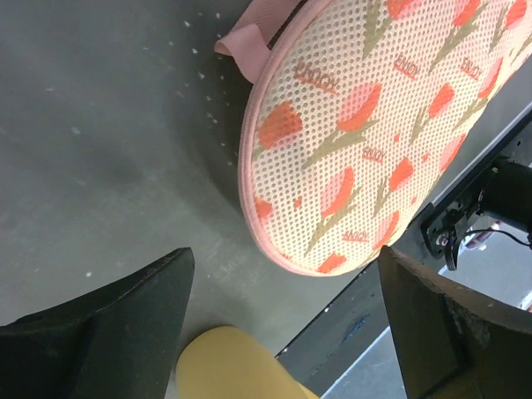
**Question:** Does the bag seen at (x=372, y=90) appear somewhere other than right of the photo's centre?
**Answer:** No

**Question:** To back away from the bag seen at (x=372, y=90), should the gripper move toward the right or left side of the image?
**Answer:** Left

